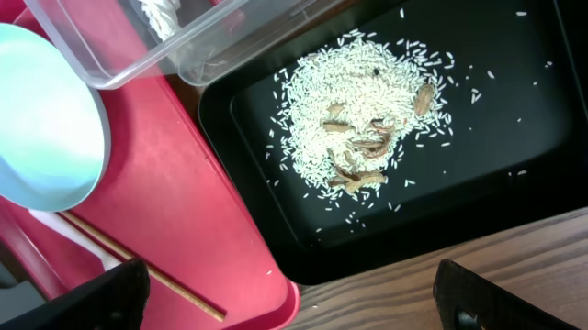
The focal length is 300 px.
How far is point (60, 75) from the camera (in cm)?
28.1
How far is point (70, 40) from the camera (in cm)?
17.0
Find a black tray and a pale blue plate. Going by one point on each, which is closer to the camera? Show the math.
Black tray: pixel (466, 203), depth ≈ 24.7 cm
Pale blue plate: pixel (53, 120), depth ≈ 30.0 cm
Compare the depths: 24.7 < 30.0
Closer to the camera: black tray
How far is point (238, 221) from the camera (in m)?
0.29
